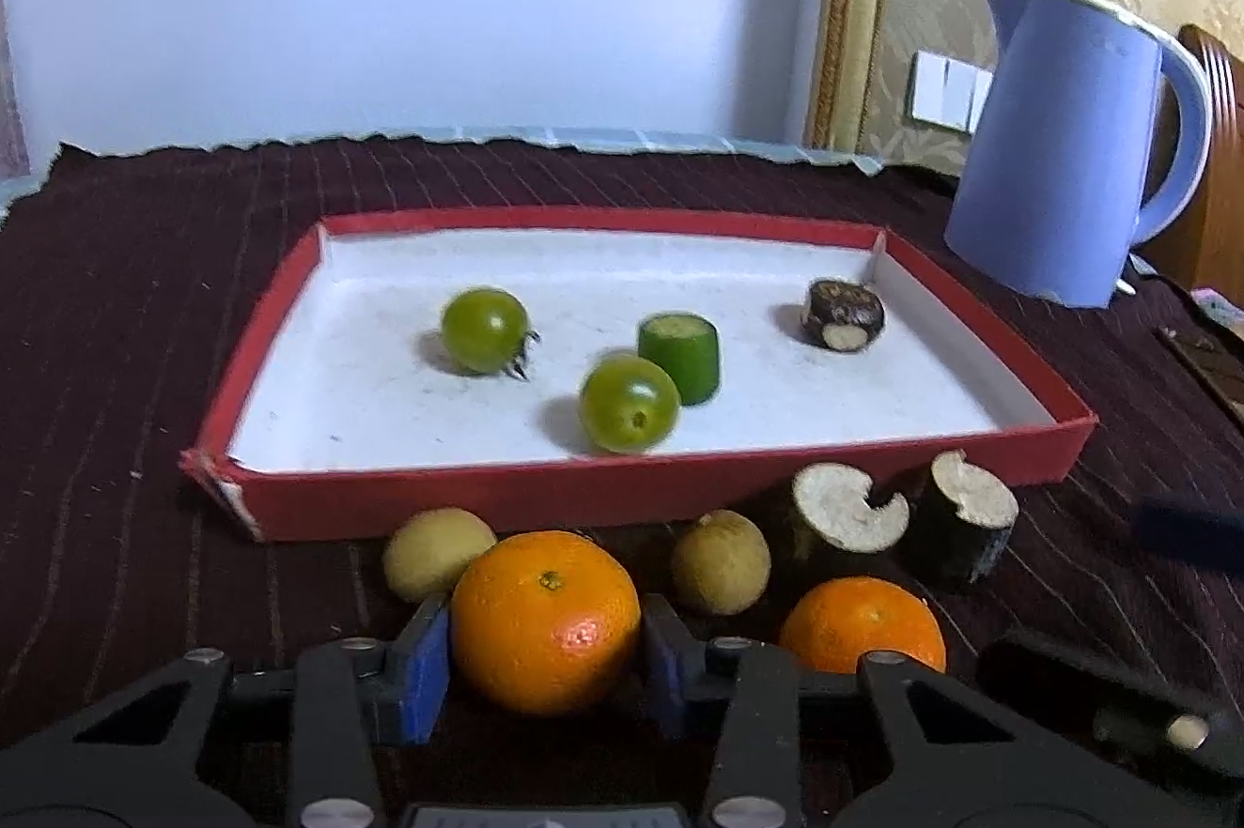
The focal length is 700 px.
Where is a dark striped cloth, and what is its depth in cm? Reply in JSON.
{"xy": [11, 552], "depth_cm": 18.2}
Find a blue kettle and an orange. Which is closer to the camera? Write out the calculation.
Blue kettle: pixel (1049, 213), depth: about 37.2 cm
Orange: pixel (543, 606), depth: about 13.0 cm
Compare the depths: 13.0 < 37.2
Answer: orange
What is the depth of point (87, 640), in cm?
16.1
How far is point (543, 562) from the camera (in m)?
0.137
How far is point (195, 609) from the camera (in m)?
0.176
